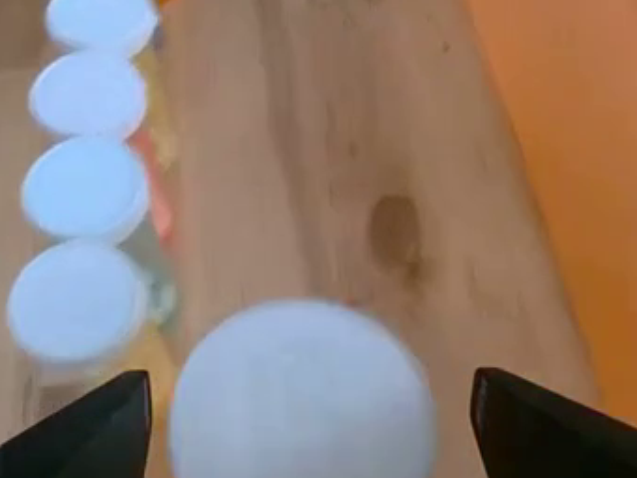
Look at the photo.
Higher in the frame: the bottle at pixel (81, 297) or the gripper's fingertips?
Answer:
The bottle at pixel (81, 297)
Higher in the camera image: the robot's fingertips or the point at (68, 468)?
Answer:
The robot's fingertips
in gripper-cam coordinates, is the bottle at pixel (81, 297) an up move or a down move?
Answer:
Up
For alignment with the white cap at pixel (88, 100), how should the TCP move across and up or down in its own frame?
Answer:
Left 5.1cm, up 4.7cm
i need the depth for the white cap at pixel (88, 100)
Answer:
~14.2cm
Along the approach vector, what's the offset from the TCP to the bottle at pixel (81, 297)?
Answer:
~1.4cm
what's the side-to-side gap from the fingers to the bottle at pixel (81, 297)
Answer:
Left 4.5cm
